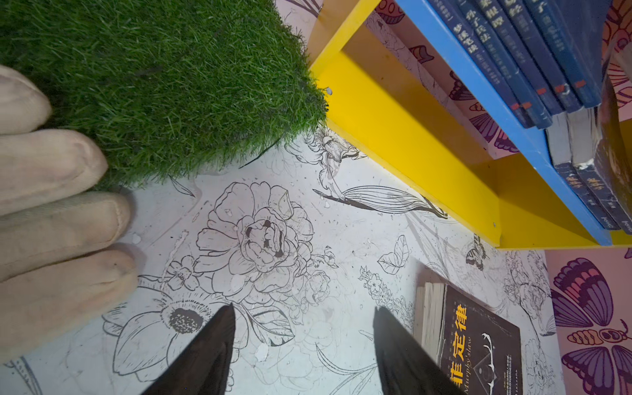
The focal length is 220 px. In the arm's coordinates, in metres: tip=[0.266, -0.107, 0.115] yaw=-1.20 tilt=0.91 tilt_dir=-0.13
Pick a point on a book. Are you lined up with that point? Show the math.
Book: at (472, 340)
Spot straight below the gripper: (231, 294)
Error right in the picture ≈ 0.303 m
Error up in the picture ≈ -0.068 m
Picture right, in the arm's axes = (cos(yaw), sin(yaw)) = (cos(-1.20), sin(-1.20)) = (0.362, -0.932)
Picture up, in the arm's axes = (-sin(yaw), cos(yaw)) = (0.932, 0.362)
Move = error right * picture right + error up * picture up = 0.303 * (0.362, -0.932) + (-0.068) * (0.932, 0.362) = (0.046, -0.307) m
New position = tip + move = (0.266, -0.107) + (0.046, -0.307) = (0.312, -0.414) m
Distance to move = sqrt(0.046^2 + (-0.307)^2) = 0.310 m
Lined up (within 0.02 m)? 0.310 >= 0.02, so no
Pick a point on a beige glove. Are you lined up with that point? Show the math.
Beige glove: at (53, 162)
Spot straight below the gripper: (231, 294)
Error right in the picture ≈ -0.110 m
Error up in the picture ≈ 0.072 m
Picture right, in the arm's axes = (cos(yaw), sin(yaw)) = (cos(-1.20), sin(-1.20)) = (0.362, -0.932)
Picture up, in the arm's axes = (-sin(yaw), cos(yaw)) = (0.932, 0.362)
Move = error right * picture right + error up * picture up = -0.110 * (0.362, -0.932) + 0.072 * (0.932, 0.362) = (0.027, 0.129) m
New position = tip + move = (0.266, -0.107) + (0.027, 0.129) = (0.293, 0.022) m
Distance to move = sqrt(0.027^2 + 0.129^2) = 0.132 m
Lined up (within 0.02 m)? 0.132 >= 0.02, so no
